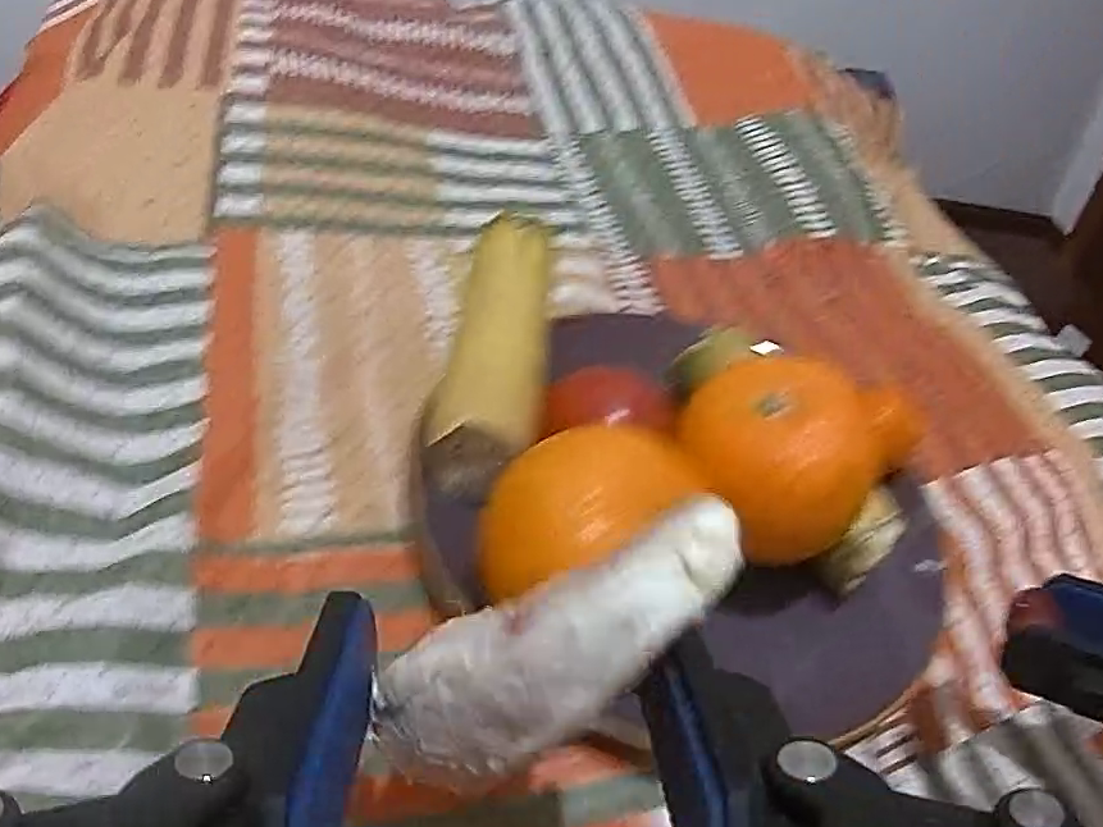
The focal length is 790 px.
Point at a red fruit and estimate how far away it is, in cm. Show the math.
Pixel: (596, 392)
Edge pixels: (544, 400), (668, 397)
Size in the image = sqrt((668 - 544)^2 + (400 - 397)^2) = 124 px
Actual size ≈ 4.0 cm
Distance = focal length * actual size / size in the image = 790 * 4.0 / 124 = 25.5 cm
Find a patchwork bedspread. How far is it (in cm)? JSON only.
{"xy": [62, 479], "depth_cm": 22.7}
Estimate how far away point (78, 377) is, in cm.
26.1
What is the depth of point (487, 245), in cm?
28.3
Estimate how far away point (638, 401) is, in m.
0.244
